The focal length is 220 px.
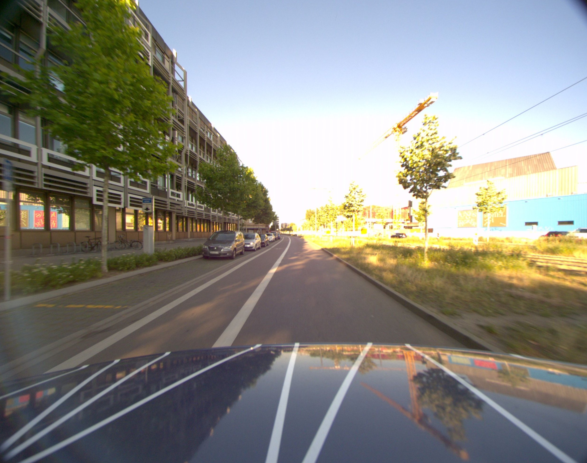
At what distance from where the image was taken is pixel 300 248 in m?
20.7

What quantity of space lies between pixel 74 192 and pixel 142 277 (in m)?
10.7

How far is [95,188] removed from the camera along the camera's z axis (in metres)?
13.7

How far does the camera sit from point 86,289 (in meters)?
6.09

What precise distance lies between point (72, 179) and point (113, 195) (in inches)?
154

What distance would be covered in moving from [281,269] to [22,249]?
1308 cm

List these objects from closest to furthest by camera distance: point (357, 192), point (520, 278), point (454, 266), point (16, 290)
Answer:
point (16, 290), point (520, 278), point (454, 266), point (357, 192)

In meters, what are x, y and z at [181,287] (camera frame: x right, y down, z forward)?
(-3.52, 1.75, 6.79)

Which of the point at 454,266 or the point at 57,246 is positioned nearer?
the point at 454,266

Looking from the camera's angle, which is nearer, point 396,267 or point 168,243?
point 396,267

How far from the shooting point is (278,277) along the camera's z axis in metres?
7.96

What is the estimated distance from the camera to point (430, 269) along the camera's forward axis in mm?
8159

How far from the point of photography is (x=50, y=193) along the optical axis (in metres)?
12.2

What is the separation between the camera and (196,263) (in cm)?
1136

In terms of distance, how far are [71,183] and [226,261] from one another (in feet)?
34.9

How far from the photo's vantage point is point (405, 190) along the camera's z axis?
8.89 metres

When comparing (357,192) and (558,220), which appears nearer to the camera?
(357,192)

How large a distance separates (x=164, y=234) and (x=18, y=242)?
11010 millimetres

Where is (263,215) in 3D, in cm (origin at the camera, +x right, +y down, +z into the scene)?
(-564, -291, 4042)

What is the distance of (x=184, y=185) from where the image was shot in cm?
2333

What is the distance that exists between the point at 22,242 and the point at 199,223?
24.0m

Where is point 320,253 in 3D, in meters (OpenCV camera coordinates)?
(2.05, 1.68, 16.13)

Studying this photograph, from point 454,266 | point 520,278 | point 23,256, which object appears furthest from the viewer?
point 23,256
